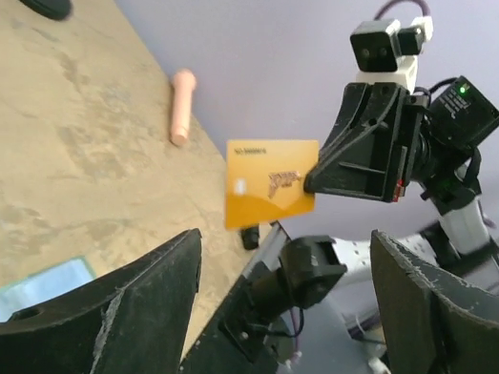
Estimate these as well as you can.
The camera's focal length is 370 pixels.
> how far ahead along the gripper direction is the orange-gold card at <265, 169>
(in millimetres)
The orange-gold card at <265, 169> is 82 mm ahead.
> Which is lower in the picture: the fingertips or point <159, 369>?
In the picture, point <159, 369> appears lower than the fingertips.
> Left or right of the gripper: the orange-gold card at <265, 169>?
For the orange-gold card at <265, 169>, it's left.
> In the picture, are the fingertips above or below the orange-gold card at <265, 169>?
The fingertips appear below the orange-gold card at <265, 169> in the picture.
